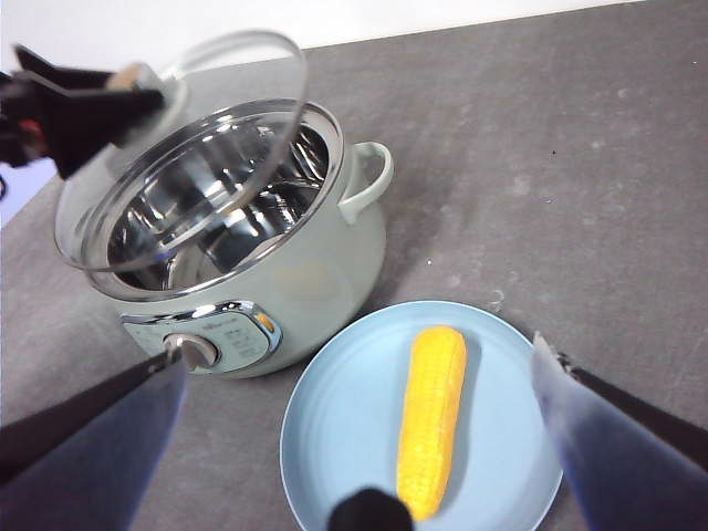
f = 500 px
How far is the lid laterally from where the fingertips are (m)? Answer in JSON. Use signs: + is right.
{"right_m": -0.19}
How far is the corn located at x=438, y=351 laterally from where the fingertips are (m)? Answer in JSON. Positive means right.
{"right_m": 0.06}
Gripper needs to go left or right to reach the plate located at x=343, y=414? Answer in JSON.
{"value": "left"}
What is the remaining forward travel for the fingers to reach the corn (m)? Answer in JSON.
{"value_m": 0.20}
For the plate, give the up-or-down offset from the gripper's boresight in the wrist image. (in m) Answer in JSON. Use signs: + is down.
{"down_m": 0.18}
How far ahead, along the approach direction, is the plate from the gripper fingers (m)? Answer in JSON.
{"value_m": 0.20}
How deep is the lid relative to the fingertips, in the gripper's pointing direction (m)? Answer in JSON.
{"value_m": 0.37}
